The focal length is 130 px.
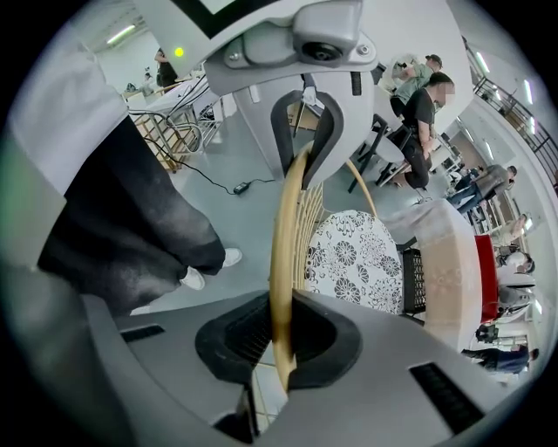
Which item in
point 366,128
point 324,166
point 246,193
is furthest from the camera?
point 246,193

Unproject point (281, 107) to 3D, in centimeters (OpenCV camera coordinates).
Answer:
(0.0, -8.5, 7.7)

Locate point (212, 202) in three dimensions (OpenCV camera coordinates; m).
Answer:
(-0.528, -0.159, 0.929)

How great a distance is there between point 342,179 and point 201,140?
144.9 cm

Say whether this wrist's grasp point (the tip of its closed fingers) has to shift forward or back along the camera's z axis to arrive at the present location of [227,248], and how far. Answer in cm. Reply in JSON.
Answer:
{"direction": "forward", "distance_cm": 67.8}

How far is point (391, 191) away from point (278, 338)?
1833 millimetres

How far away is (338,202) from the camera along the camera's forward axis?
1077mm

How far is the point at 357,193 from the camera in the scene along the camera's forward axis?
44.91 inches

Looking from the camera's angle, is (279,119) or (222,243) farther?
(222,243)

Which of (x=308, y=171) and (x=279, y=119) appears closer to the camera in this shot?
(x=279, y=119)

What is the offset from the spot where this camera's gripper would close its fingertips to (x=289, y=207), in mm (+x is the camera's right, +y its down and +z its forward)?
(13, -67, 0)

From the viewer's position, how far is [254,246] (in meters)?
0.846

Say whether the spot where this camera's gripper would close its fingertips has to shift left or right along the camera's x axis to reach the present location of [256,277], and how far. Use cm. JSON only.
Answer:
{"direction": "left", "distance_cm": 14.7}

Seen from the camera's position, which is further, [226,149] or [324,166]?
[226,149]

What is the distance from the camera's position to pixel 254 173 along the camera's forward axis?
1.056 metres

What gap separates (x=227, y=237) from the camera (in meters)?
0.847

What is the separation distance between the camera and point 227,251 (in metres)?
0.757

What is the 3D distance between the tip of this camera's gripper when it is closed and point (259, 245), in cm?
76.4

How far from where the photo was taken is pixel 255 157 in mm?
1115

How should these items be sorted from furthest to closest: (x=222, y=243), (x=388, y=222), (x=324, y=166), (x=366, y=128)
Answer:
(x=222, y=243) → (x=388, y=222) → (x=324, y=166) → (x=366, y=128)

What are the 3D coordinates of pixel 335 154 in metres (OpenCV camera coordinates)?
(0.045, -0.059, 0.098)

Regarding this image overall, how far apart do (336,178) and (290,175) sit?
123.0 centimetres

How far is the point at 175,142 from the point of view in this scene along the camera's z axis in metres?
1.094

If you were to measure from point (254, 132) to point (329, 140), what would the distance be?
62 mm

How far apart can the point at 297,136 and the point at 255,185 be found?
88.3 centimetres

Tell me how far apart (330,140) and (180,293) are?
3.394 ft

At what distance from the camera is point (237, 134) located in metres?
1.215
